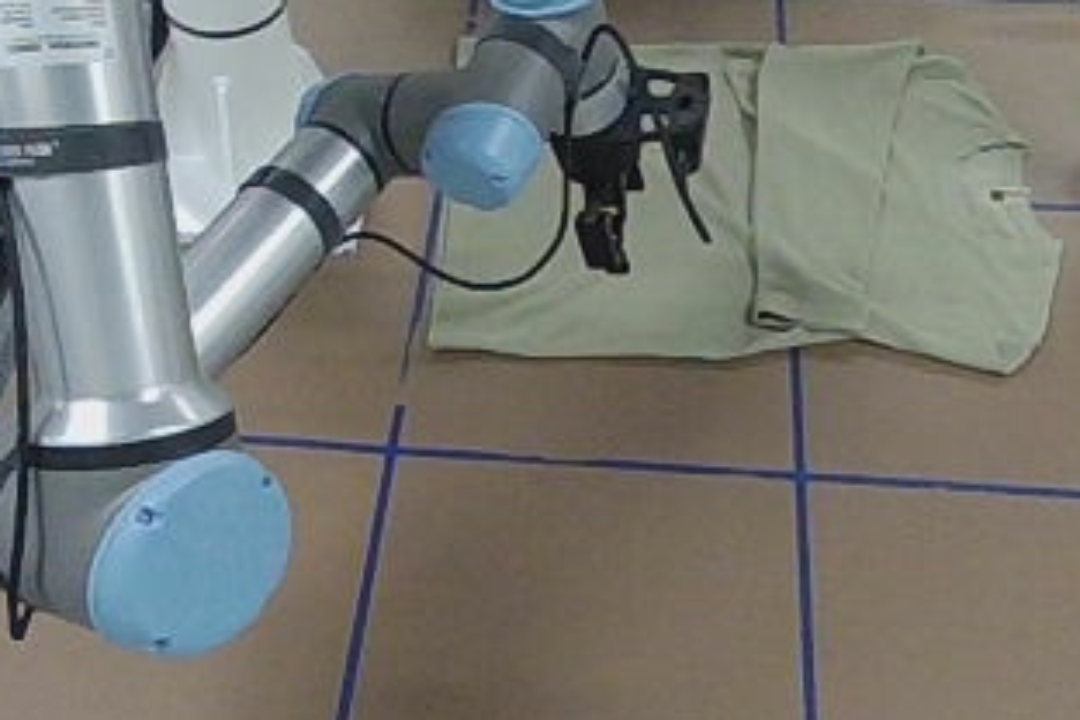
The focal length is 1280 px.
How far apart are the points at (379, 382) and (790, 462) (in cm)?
42.1
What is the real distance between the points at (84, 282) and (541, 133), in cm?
36.7
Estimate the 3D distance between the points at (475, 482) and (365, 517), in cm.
11.0
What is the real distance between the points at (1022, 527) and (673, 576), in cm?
33.5
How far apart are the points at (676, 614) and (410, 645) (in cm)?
23.9
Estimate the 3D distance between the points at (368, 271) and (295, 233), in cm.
49.4
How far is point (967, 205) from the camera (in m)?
1.443
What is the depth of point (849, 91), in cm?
155.8
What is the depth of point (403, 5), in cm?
166.4
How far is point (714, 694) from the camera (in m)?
1.100
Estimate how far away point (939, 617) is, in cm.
114.4
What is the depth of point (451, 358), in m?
1.314
